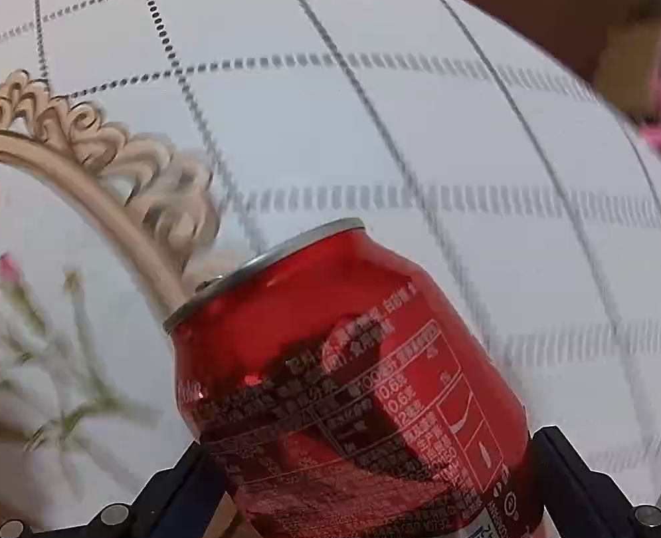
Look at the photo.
Work out how far the point at (x=573, y=510) is from the camera's viewpoint.
[a] 6.6 centimetres
[b] 9.9 centimetres
[c] 14.9 centimetres
[d] 22.4 centimetres
[a] 6.6 centimetres
Estimate the distance from the camera to the point at (x=482, y=79).
[a] 32.6 centimetres
[b] 15.6 centimetres
[b] 15.6 centimetres
i need the depth for the point at (x=319, y=56)
[a] 10.6 centimetres
[b] 15.3 centimetres
[b] 15.3 centimetres
How far apart are the point at (x=319, y=56) and the point at (x=143, y=80) in real space, point to point?
[a] 7.4 centimetres
[b] 12.9 centimetres
[c] 22.2 centimetres
[a] 7.4 centimetres
